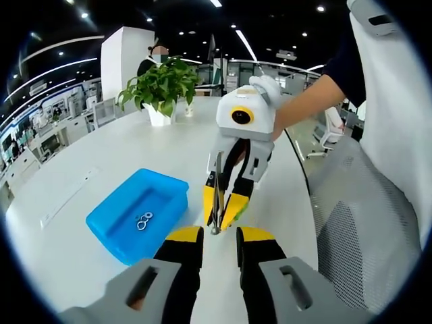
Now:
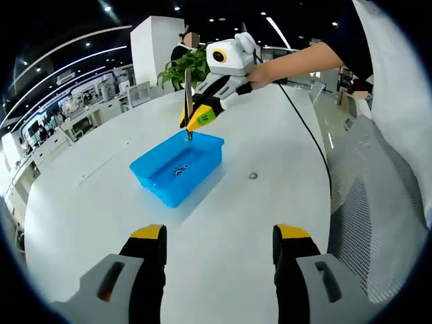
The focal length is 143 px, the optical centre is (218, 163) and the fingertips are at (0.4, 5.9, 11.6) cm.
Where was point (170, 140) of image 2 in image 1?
[127, 182]
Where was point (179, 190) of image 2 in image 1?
[141, 249]
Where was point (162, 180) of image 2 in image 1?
[121, 236]
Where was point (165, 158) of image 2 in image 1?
[124, 204]
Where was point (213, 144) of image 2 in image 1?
[177, 188]
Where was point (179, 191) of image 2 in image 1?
[141, 249]
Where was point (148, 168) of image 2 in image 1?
[105, 220]
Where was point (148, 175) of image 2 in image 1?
[106, 229]
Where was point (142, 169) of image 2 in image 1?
[99, 223]
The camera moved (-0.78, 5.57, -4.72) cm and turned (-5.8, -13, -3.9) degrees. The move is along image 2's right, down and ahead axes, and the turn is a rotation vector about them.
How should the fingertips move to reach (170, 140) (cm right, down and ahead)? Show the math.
In image 1: (127, 182)
Lens distortion: too large to triangulate
Estimated depth ~ 31.5 cm
Right of the camera ~ -11.2 cm
Down from the camera ~ -5.4 cm
Offset = (right, down, depth) - fingertips = (-11.2, -5.4, 31.5) - (0.4, 5.9, 11.6) = (-11.6, -11.3, 19.9) cm
Between the fingers? no
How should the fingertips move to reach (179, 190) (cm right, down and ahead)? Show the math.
In image 1: (141, 249)
Lens distortion: too large to triangulate
Estimated depth ~ 22.3 cm
Right of the camera ~ -6.3 cm
Down from the camera ~ 4.5 cm
Offset = (right, down, depth) - fingertips = (-6.3, 4.5, 22.3) - (0.4, 5.9, 11.6) = (-6.7, -1.4, 10.7) cm
Between the fingers? no
